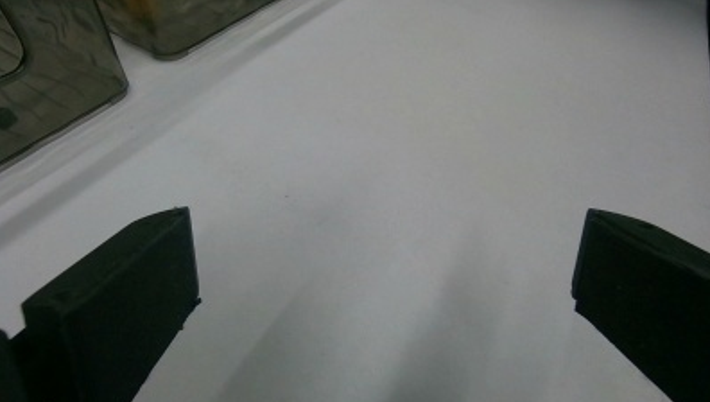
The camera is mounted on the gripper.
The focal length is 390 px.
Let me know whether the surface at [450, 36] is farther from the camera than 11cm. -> Yes
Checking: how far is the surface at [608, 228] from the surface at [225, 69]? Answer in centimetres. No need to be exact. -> ~19cm
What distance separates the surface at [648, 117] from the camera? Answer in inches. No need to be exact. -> ~9in
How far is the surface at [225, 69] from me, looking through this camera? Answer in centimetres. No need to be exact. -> ~20cm
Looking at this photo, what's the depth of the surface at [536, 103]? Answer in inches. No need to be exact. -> ~9in
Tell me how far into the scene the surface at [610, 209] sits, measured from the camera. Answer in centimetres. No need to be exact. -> ~17cm
